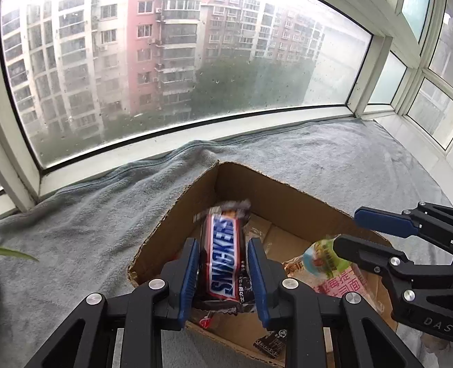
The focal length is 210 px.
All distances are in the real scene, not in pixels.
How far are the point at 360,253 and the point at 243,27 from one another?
0.334 meters

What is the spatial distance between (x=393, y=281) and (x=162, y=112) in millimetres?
339

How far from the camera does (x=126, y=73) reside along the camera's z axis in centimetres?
23.1

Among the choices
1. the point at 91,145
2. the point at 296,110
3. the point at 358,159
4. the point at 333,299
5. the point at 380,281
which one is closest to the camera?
the point at 333,299

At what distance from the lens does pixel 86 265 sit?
186mm

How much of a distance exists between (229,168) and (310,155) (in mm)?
220

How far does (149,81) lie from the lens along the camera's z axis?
0.260 meters

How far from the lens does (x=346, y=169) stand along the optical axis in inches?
14.88

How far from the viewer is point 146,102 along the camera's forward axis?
279 millimetres

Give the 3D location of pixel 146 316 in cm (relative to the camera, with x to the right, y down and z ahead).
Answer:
(-2.7, 4.4, 5.7)

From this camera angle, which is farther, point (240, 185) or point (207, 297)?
point (240, 185)

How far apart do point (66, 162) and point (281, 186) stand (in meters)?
0.306

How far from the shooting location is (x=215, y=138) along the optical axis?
355 mm

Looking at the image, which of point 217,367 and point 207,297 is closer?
point 207,297

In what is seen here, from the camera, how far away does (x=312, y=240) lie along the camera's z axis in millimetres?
247

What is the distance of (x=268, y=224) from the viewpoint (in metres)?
0.258

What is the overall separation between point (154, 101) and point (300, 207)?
0.819ft

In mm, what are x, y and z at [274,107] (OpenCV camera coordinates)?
(106, -169, 436)

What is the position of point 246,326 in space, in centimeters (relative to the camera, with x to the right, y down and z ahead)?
(2.0, 13.8, 17.1)

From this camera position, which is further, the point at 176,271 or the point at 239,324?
the point at 239,324

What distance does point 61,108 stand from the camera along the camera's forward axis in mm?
203

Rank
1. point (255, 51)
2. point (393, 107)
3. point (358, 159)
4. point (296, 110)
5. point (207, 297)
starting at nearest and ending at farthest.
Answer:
point (207, 297) → point (255, 51) → point (358, 159) → point (296, 110) → point (393, 107)

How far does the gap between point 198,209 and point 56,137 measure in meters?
0.230
